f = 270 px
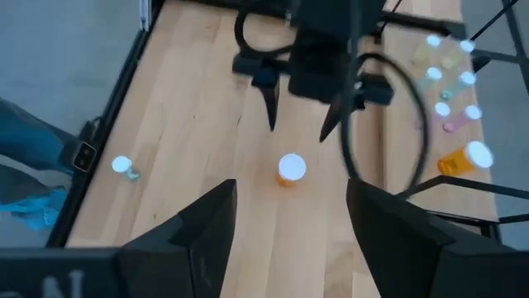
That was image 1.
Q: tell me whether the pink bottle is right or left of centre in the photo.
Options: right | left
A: right
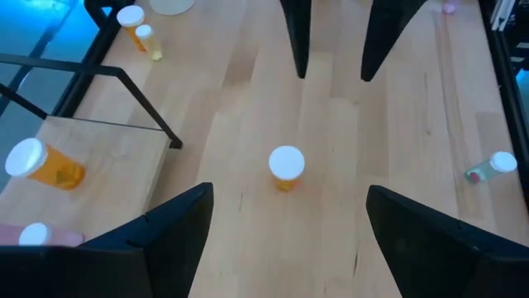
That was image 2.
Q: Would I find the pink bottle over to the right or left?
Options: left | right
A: left
